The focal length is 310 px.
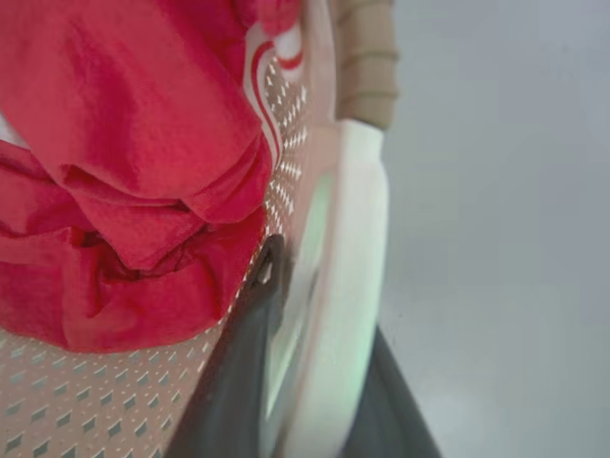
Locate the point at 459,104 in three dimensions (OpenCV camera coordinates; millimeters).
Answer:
(116, -93, 237)

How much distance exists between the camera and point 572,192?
25.5 centimetres

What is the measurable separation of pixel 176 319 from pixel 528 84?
0.303 meters

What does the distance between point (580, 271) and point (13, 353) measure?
0.403 m

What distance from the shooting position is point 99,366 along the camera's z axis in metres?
0.183

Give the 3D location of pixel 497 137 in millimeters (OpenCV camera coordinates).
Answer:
(148, -70, 243)

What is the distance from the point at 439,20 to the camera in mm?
226

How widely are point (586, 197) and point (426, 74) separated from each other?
0.546ft

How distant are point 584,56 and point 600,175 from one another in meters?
0.094

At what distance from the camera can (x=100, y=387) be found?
175 millimetres

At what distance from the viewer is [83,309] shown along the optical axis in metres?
0.165

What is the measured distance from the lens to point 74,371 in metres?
0.177

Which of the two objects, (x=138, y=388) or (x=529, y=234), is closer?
(x=138, y=388)

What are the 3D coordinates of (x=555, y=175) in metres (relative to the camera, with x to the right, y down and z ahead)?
(0.199, -0.042, 0.252)

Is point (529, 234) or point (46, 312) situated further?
point (529, 234)

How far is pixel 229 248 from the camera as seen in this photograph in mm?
188

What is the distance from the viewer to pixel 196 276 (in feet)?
0.585

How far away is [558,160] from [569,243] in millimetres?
67

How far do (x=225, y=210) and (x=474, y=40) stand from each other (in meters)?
0.223

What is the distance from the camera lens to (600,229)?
25.7 centimetres

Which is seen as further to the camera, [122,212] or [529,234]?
[529,234]
